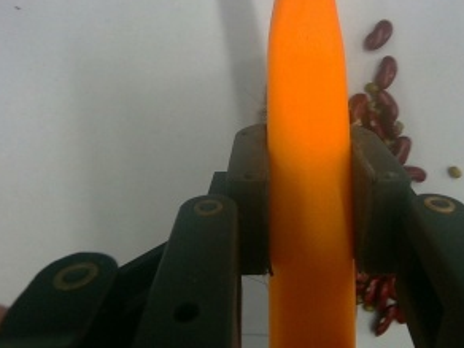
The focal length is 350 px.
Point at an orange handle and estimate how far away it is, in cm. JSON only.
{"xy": [312, 283], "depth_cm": 8.3}
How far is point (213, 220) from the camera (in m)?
0.068
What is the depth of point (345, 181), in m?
0.086
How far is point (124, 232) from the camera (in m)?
0.153
